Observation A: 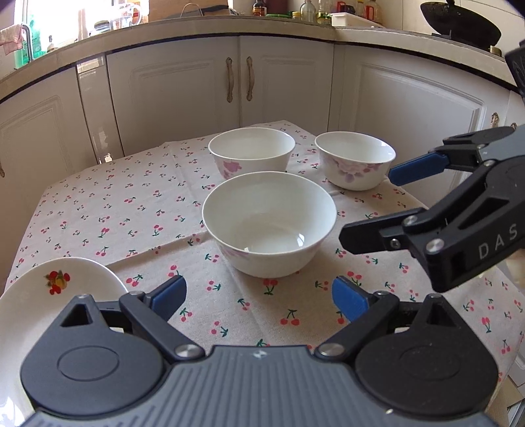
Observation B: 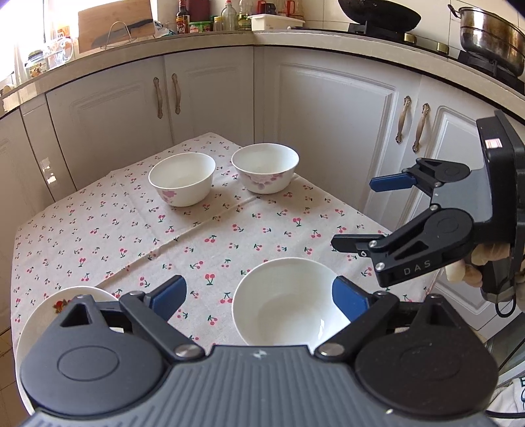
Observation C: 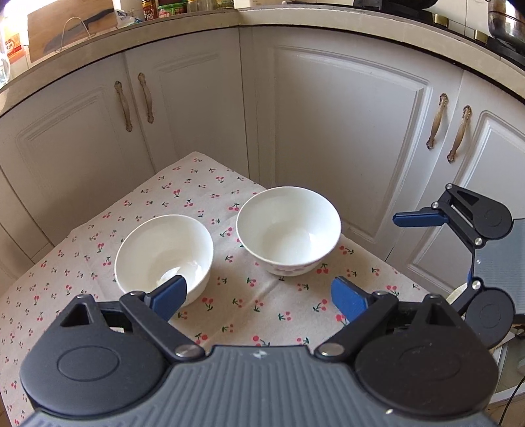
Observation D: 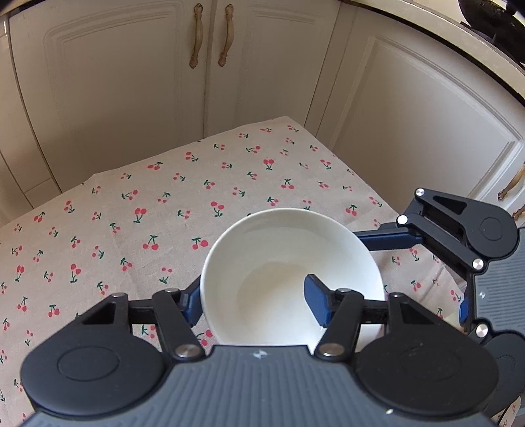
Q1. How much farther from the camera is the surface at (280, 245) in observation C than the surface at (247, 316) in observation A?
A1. 12.5 centimeters

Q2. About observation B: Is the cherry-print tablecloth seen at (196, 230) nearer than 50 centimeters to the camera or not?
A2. yes

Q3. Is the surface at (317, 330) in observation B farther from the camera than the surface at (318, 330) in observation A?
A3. yes

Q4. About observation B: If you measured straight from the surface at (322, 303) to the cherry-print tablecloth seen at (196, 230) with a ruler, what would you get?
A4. 20.4 centimeters

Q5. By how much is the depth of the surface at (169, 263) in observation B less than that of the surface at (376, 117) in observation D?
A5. 27.4 centimeters

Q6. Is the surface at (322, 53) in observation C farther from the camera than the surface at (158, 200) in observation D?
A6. yes

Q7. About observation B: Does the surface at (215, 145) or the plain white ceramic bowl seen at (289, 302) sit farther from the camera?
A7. the surface at (215, 145)

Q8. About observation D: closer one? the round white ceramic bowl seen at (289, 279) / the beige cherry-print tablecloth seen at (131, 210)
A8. the round white ceramic bowl

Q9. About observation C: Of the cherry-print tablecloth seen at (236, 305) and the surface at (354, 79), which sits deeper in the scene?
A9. the surface at (354, 79)

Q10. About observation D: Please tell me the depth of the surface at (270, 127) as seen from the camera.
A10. 32.0 centimeters

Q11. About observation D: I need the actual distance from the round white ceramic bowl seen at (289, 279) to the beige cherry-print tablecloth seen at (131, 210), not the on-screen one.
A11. 15.8 centimeters

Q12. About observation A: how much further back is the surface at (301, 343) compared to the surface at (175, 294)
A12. 3.5 centimeters

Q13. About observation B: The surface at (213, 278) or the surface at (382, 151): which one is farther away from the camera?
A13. the surface at (382, 151)

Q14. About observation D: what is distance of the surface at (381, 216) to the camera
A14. 25.4 centimeters

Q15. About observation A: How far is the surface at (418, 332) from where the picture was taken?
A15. 5.8 centimeters

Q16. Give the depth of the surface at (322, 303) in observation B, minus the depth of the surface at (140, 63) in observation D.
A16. -9.8 centimeters

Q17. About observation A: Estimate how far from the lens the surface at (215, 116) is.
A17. 69.9 centimeters

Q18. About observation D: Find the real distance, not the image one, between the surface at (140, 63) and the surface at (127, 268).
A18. 38.7 centimeters

